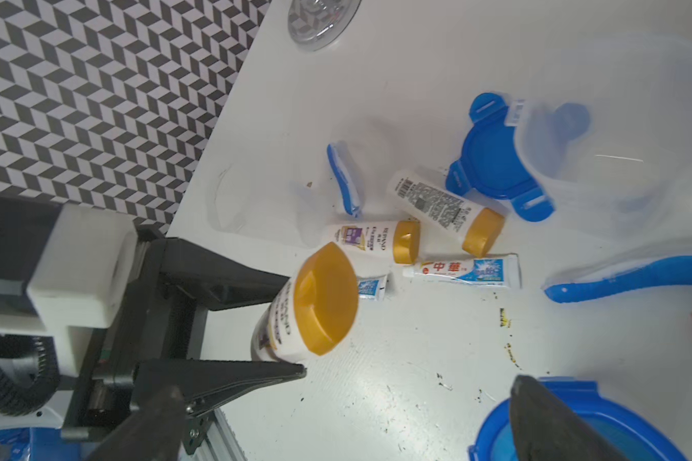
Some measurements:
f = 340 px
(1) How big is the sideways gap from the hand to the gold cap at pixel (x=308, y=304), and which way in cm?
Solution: 0.9 cm left.
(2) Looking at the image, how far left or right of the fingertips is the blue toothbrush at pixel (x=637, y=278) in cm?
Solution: 21.8 cm right.
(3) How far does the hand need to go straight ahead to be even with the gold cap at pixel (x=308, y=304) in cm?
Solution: About 5.2 cm.
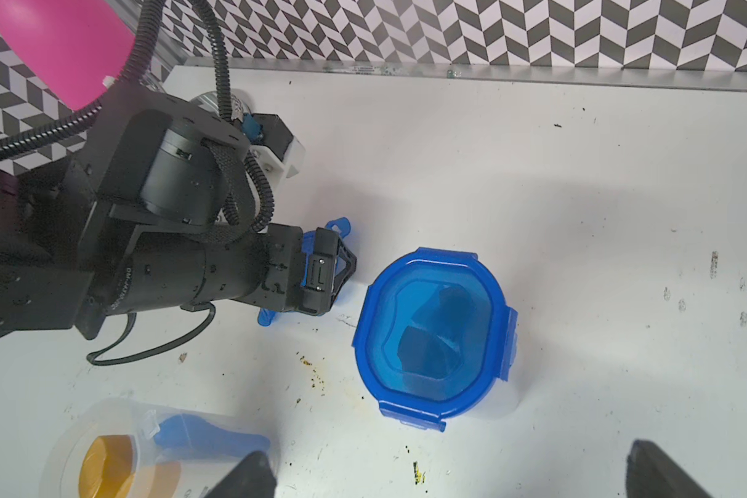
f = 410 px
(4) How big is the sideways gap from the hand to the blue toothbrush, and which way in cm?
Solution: 16.5 cm left.
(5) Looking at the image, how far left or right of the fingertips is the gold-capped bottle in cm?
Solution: 21.9 cm left.
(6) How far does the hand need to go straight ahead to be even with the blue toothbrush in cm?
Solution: About 15.4 cm.
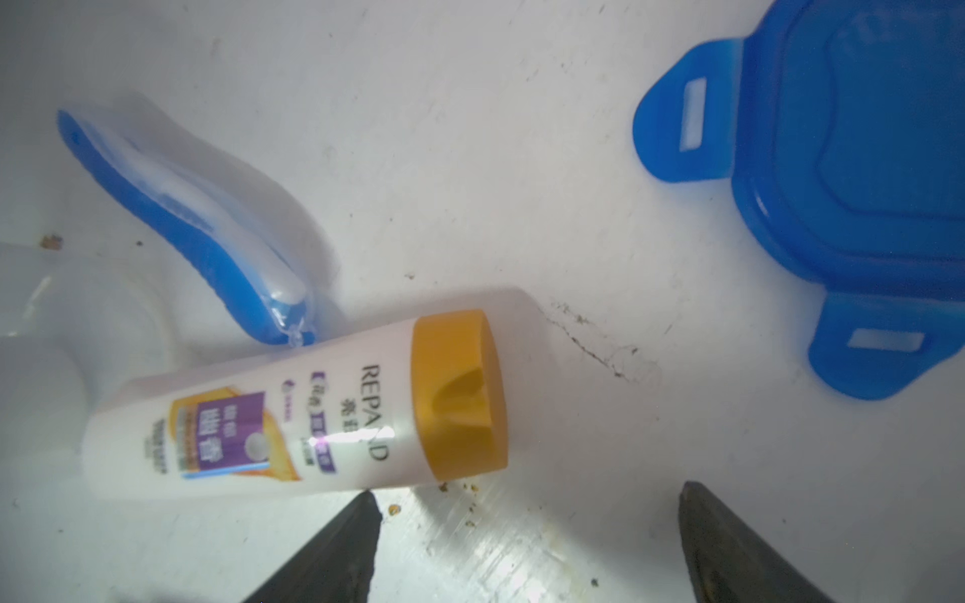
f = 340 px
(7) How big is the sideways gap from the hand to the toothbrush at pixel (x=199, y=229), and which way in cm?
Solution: 9.9 cm left.
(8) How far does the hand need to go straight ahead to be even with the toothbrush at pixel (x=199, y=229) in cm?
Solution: About 4.3 cm.
